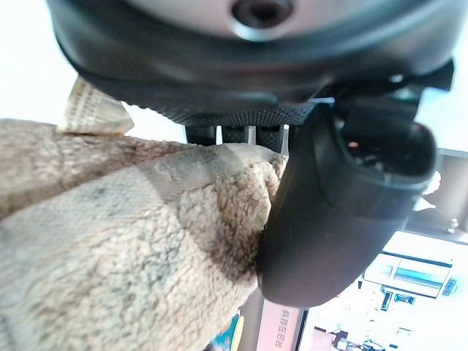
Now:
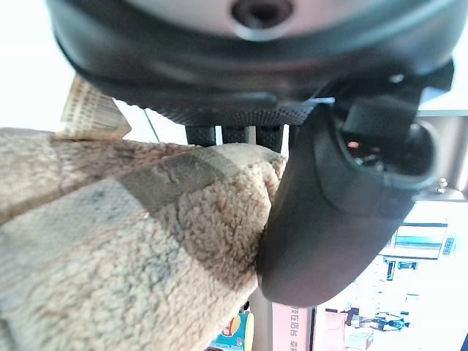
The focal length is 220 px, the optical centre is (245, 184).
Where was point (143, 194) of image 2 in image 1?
moved
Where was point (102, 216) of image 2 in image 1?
moved
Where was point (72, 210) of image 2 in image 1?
moved
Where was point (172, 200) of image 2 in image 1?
moved
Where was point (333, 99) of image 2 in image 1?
on the gripper
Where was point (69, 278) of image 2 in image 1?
moved
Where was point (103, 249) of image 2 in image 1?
moved
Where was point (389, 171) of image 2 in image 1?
on the gripper
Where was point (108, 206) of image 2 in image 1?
moved
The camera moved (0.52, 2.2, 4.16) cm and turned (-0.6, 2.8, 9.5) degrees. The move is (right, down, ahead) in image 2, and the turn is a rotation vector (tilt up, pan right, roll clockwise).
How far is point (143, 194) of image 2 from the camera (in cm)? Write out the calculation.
In image 1: it moved, so can't triangulate
Depth ≈ 6.9 cm
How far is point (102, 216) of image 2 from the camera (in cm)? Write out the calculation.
In image 1: it moved, so can't triangulate
Depth ≈ 6.4 cm
